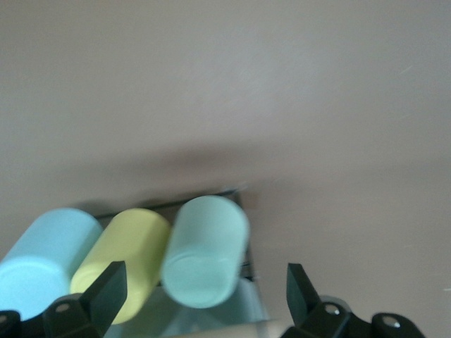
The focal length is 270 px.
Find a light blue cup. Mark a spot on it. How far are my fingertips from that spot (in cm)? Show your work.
Where the fingertips would meet: at (209, 269), depth ≈ 16.4 cm
Light blue cup: at (38, 269), depth ≈ 20.3 cm
Forward = object depth - fingertip depth = 20.3 - 16.4 = 3.9 cm
Right of the fingertips ≈ -13.1 cm
Down from the fingertips ≈ 1.5 cm
Total distance = √(forward² + right² + down²) = √(3.9² + (-13.1)² + 1.5²) = 13.8 cm
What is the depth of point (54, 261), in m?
0.21
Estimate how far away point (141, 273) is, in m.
0.21
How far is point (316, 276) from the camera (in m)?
0.39
